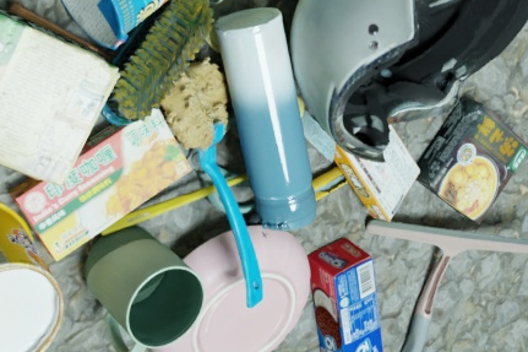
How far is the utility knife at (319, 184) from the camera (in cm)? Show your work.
Edge pixels: (259, 221), (346, 179)
Physical span across the view ≈ 10.3 cm
Span in pixels = sqrt((346 - 259)^2 + (221 - 179)^2) = 97 px
Focal length ≈ 1120 px
Depth = focal length * physical span / span in pixels = 1120 * 10.3 / 97 = 118.9 cm
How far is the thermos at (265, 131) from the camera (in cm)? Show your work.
Edge pixels: (246, 9), (290, 230)
Physical span across the view ≈ 21.6 cm
Span in pixels = sqrt((290 - 246)^2 + (230 - 9)^2) = 225 px
Depth = focal length * physical span / span in pixels = 1120 * 21.6 / 225 = 107.5 cm
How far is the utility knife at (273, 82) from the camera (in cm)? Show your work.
Edge pixels: (257, 7), (294, 178)
Physical span across the view ≈ 17.3 cm
Span in pixels = sqrt((294 - 257)^2 + (178 - 7)^2) = 175 px
Depth = focal length * physical span / span in pixels = 1120 * 17.3 / 175 = 110.7 cm
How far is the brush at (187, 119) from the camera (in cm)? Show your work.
Edge pixels: (203, 57), (252, 307)
Physical span across the view ≈ 24.2 cm
Span in pixels = sqrt((252 - 203)^2 + (307 - 57)^2) = 255 px
Depth = focal length * physical span / span in pixels = 1120 * 24.2 / 255 = 106.3 cm
